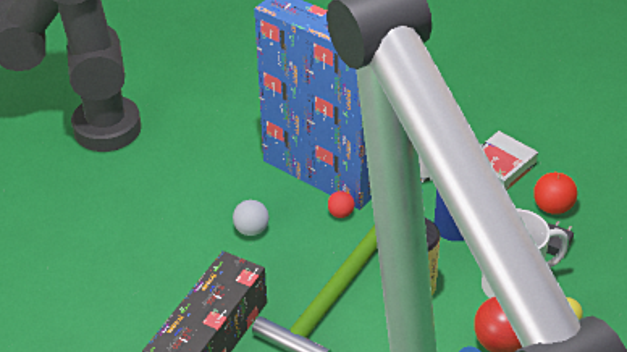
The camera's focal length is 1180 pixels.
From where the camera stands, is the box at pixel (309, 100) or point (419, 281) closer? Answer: point (419, 281)
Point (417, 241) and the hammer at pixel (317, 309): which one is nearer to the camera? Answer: point (417, 241)
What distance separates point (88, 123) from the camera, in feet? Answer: 6.1 feet
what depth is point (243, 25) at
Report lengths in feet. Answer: 6.9 feet
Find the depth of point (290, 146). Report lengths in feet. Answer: 5.9 feet
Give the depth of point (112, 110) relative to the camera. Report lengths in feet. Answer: 6.1 feet
